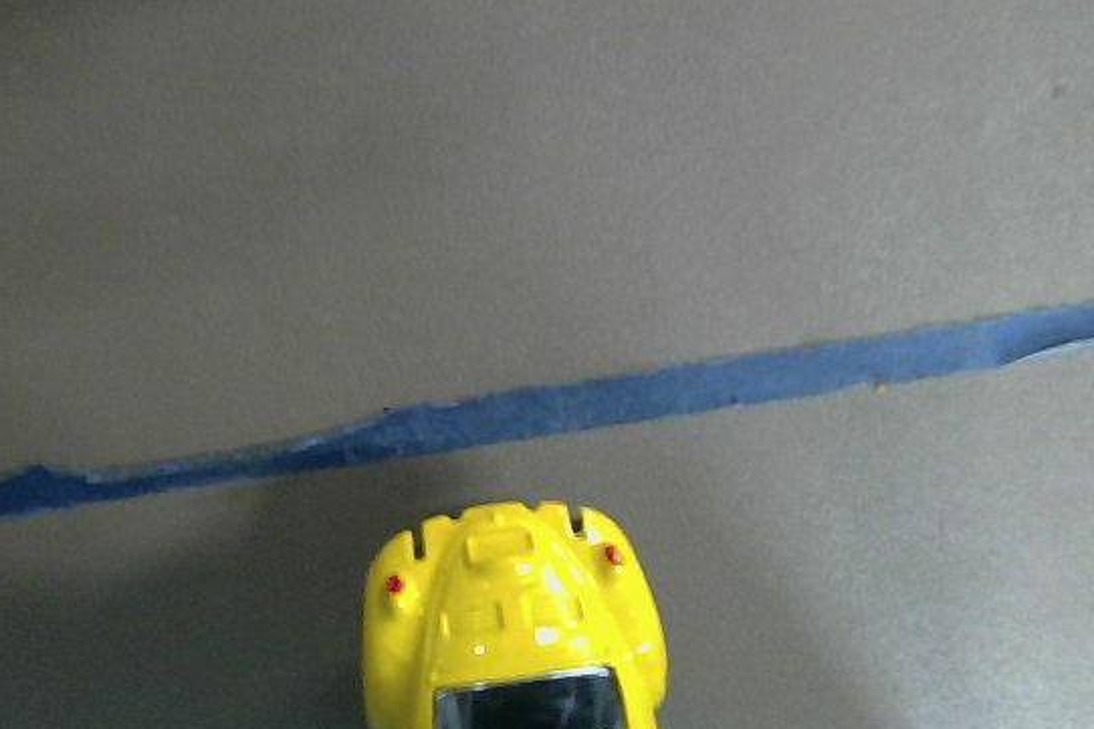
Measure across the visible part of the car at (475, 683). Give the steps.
Physical size: about 4.3 cm
Endpoints: (364, 683), (665, 683)
Size in pixels = 665 - 364 = 301 px
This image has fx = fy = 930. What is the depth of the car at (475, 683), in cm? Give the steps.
Depth = focal length * physical size / size in pixels = 930 * 4.3 / 301 = 13.3 cm
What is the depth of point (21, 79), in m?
0.15
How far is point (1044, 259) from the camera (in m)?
0.17
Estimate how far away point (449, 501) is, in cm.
17.6
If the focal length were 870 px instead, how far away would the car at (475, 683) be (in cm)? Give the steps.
Depth = focal length * physical size / size in pixels = 870 * 4.3 / 301 = 12.4 cm
